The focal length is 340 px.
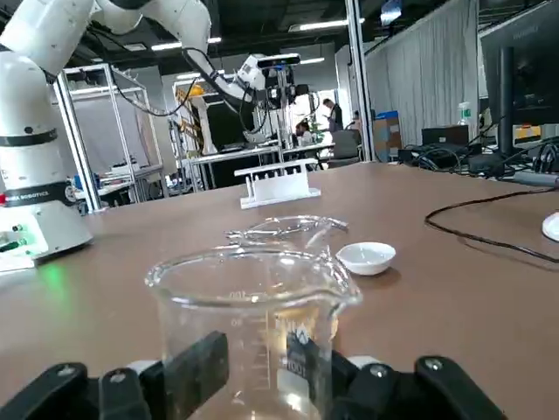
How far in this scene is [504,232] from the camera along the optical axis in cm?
46.0

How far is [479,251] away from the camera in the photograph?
1.359 ft

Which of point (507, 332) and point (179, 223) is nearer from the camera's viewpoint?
point (507, 332)

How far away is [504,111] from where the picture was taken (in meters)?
1.026

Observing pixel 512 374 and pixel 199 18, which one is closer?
pixel 512 374

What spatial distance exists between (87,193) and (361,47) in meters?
1.234

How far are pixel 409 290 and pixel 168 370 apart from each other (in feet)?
0.970

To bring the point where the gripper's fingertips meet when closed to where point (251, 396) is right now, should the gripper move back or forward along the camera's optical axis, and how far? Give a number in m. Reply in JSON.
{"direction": "back", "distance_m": 0.045}

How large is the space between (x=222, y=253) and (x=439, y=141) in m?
1.286

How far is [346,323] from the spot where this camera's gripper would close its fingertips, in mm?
174

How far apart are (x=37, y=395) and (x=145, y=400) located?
1.21 inches

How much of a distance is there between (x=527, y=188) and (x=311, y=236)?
44.2cm

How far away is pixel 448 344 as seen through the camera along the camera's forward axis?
0.259 meters

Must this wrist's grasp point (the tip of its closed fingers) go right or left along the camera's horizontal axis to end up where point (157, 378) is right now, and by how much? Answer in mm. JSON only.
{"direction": "left", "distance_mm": 31}

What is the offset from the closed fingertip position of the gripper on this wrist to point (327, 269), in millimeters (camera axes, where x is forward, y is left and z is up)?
(0, -30, 28)

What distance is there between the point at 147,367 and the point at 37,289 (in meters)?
0.538

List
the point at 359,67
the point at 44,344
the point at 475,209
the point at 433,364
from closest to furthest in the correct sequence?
1. the point at 433,364
2. the point at 44,344
3. the point at 475,209
4. the point at 359,67

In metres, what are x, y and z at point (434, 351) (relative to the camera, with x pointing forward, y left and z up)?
(0.254, -0.116, -0.106)

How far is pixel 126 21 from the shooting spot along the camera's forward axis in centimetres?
76.8

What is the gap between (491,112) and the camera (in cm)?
112.0

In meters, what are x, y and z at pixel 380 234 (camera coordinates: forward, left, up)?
(0.527, -0.155, -0.037)

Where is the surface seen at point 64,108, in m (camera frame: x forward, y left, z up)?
(1.239, 0.800, 0.382)

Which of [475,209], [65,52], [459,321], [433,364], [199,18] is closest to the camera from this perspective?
[433,364]

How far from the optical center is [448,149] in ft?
3.498

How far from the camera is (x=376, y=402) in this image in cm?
9.3

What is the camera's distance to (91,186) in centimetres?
132.5
